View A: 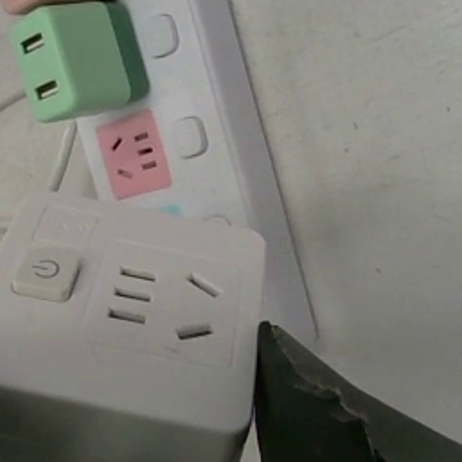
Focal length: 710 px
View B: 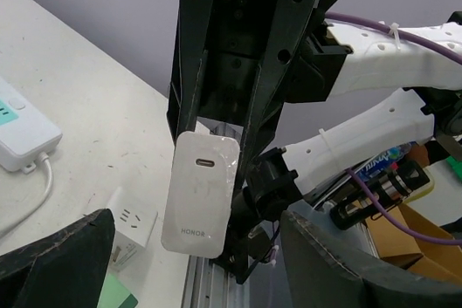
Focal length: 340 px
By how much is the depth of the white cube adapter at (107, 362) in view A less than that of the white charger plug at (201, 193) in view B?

0.022 m

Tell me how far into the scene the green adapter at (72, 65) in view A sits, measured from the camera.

Around 0.260 m

